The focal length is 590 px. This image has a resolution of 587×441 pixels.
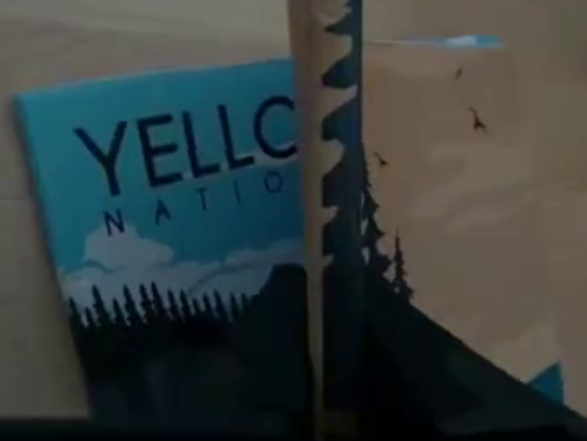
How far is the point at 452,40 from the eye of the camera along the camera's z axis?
19.5 centimetres

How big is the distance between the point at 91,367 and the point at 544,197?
172mm

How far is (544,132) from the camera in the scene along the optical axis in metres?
0.222

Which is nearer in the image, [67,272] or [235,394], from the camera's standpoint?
[235,394]

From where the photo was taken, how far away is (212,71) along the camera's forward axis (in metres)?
0.140

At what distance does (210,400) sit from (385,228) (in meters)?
0.096

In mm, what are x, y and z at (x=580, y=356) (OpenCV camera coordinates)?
(110, 52, 232)

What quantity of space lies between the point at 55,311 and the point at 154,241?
1.02 inches

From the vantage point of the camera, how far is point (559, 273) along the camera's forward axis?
0.225m

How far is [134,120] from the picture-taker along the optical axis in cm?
13.0

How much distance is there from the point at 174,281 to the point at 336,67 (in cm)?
7.6

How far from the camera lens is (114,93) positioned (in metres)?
0.128

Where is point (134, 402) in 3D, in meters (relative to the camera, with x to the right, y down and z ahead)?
(-0.035, 0.040, 0.129)

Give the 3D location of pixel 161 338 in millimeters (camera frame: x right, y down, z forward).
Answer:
(-30, 27, 132)

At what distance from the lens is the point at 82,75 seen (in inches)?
5.04

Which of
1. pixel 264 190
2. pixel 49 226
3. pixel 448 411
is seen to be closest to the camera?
pixel 448 411

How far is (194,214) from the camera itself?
0.136 m

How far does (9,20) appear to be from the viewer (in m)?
0.119

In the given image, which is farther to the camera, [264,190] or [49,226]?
[264,190]

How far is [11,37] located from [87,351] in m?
0.069

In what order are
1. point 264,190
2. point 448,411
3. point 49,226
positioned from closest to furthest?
point 448,411, point 49,226, point 264,190
